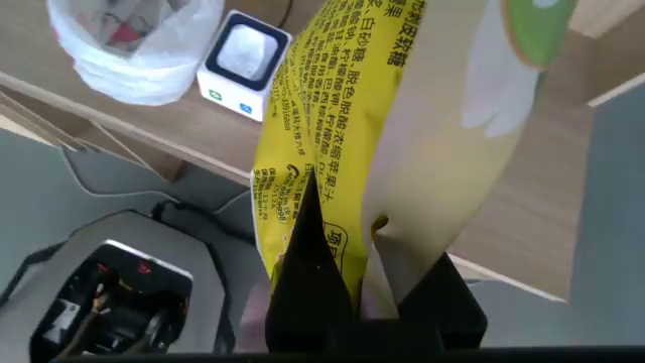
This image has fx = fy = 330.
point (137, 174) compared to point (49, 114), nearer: point (49, 114)
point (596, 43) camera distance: 22.6 inches
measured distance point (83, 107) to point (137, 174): 30.0 inches
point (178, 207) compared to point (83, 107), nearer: point (83, 107)
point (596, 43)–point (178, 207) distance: 46.4 inches
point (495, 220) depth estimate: 19.1 inches
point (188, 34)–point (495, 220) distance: 19.7 inches
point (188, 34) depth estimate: 16.7 inches
